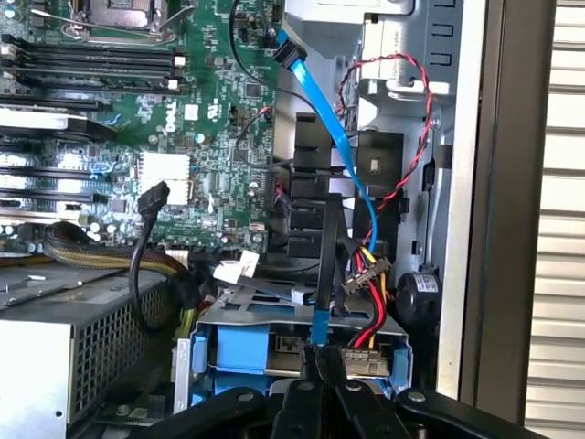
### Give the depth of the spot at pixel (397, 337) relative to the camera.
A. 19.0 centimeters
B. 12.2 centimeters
A. 19.0 centimeters

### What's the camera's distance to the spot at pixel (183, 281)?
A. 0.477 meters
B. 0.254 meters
B. 0.254 meters

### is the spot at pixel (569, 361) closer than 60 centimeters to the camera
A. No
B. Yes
B. Yes

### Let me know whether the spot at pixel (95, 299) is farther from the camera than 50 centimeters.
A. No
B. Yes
A. No

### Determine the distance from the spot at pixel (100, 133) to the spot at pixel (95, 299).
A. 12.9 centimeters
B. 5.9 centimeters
A. 12.9 centimeters

